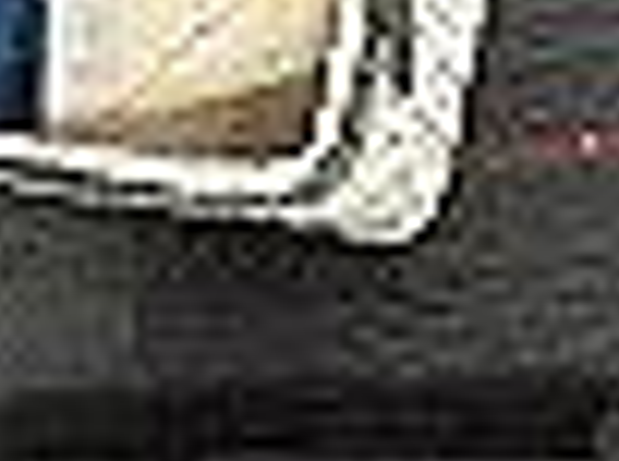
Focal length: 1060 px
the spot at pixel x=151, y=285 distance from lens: 63 cm
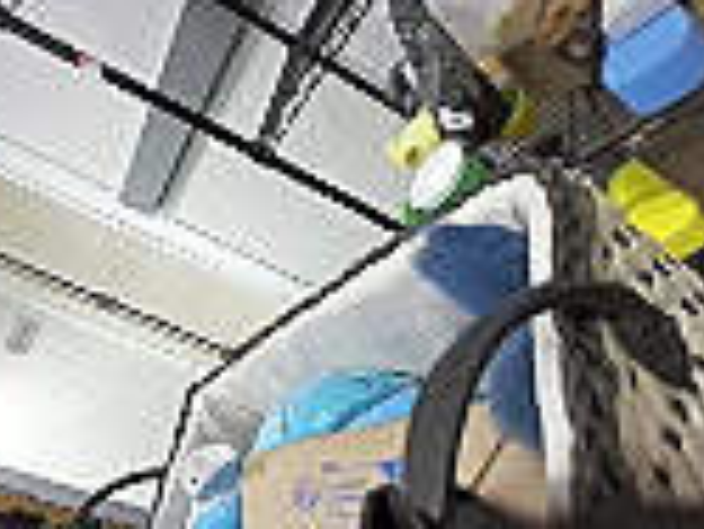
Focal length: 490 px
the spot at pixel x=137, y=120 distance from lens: 135 cm
